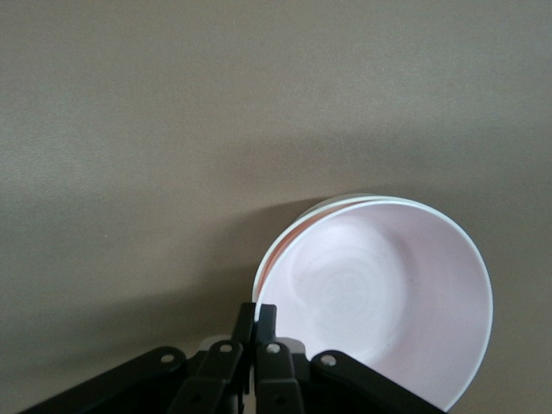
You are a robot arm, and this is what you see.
Q1. Distance of the spot at (299, 144) from the lens in m?
A1. Roughly 0.202 m.

Q2. How far apart are the spot at (33, 29) and the spot at (319, 86) in real space, point to point in m?
A2. Roughly 0.154 m.

Q3. As seen in the photo, which lies farther from the camera: the spot at (33, 29) or the spot at (14, 397)?
A3. The spot at (14, 397).

Q4. How far does the camera sit from the spot at (319, 86) in m?
A4. Roughly 0.198 m.

Q5. Find the depth of the spot at (338, 286). (Unit: m)
A5. Roughly 0.185 m.

